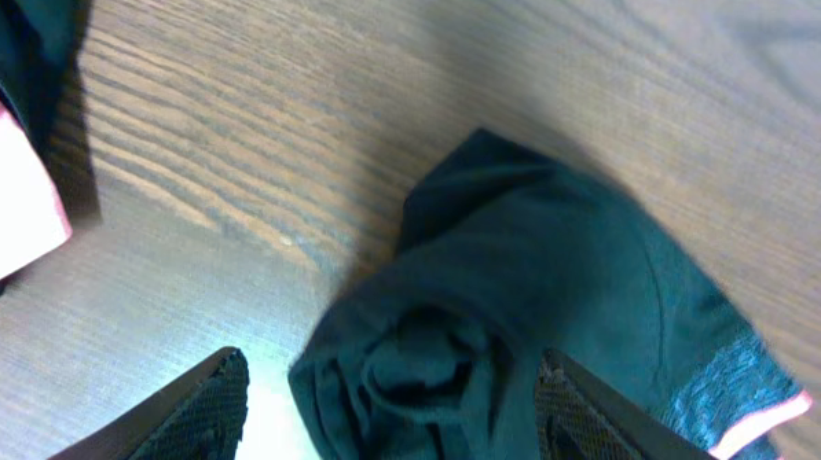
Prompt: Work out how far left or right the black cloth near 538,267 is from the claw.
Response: right: 3 inches

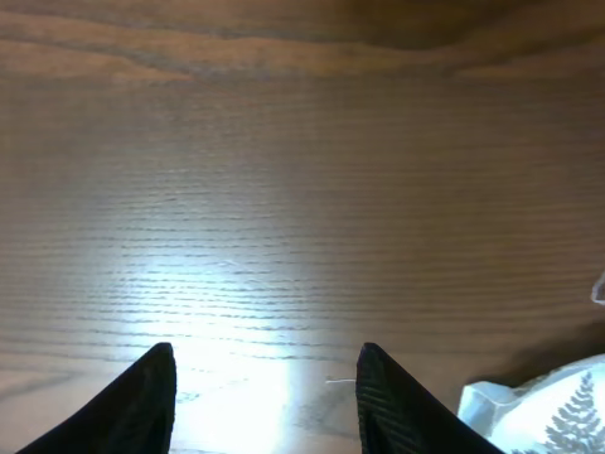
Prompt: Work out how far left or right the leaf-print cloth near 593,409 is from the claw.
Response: right: 8 inches

